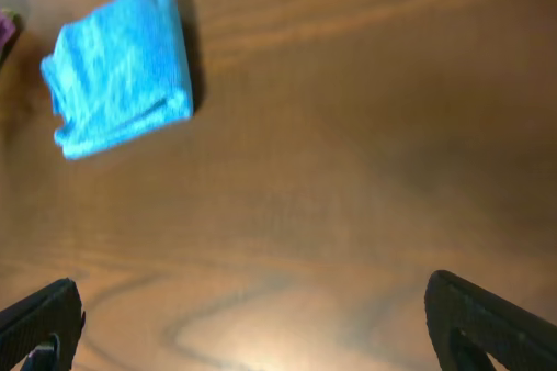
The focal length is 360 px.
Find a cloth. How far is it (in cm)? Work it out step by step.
Position in the image: (114, 69)
Endpoints: (95, 10), (136, 135)
Size in the image = √((136 - 95)² + (135 - 10)²) = 132 px
Physical size ≈ 12.3 cm
Distance = focal length · physical size / size in the image = 360 · 12.3 / 132 = 33.5 cm
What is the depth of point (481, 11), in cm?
23.1
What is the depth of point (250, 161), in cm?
27.8
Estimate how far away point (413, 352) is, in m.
0.20
